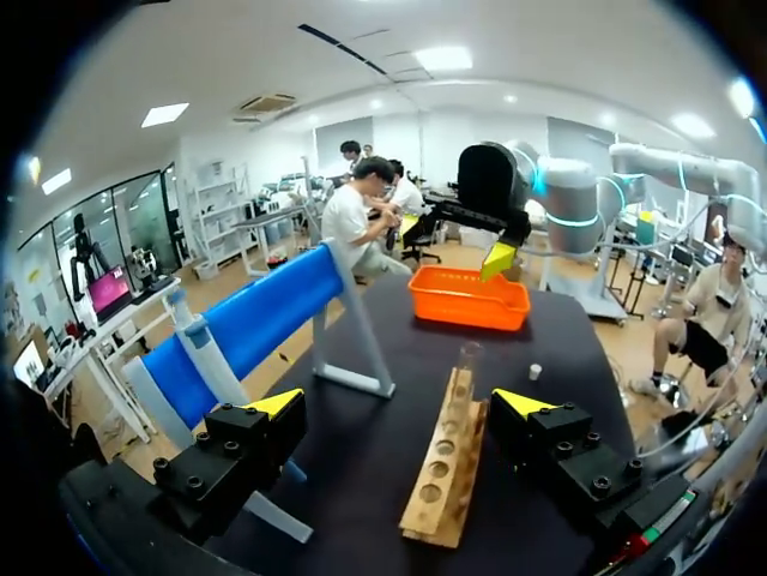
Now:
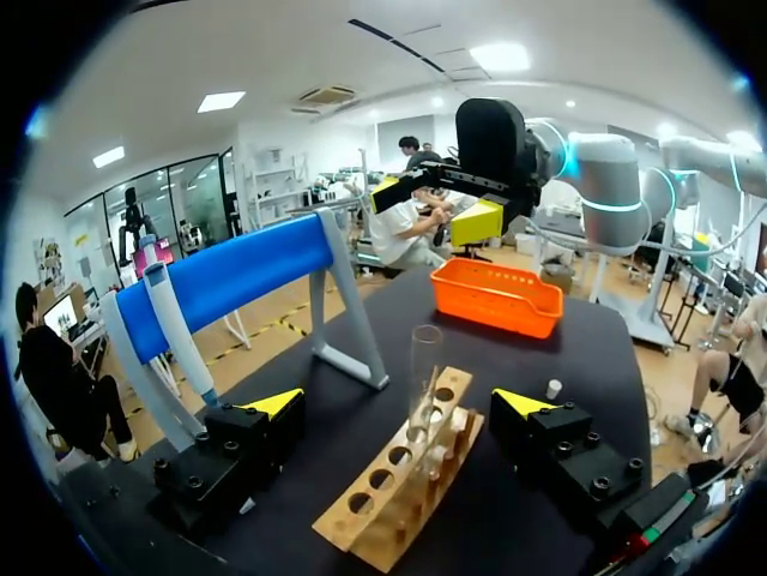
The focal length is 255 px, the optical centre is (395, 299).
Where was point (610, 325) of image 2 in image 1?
[572, 312]
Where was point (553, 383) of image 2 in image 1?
[533, 367]
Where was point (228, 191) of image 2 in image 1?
[170, 209]
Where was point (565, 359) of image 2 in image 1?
[537, 346]
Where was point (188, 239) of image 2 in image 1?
[142, 265]
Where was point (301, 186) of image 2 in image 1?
[242, 198]
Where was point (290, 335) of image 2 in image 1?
hidden
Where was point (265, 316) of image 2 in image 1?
hidden
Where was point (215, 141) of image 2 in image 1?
[156, 156]
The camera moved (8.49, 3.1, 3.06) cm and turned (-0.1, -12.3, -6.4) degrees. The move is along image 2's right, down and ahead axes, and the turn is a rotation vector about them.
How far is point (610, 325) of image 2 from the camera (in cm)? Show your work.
Same point in image 1: (572, 312)
Lens distortion: too large to triangulate
Depth by eye: about 47.4 cm
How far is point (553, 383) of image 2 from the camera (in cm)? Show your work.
Same point in image 1: (533, 367)
Lens distortion: too large to triangulate
Depth by eye: about 32.9 cm
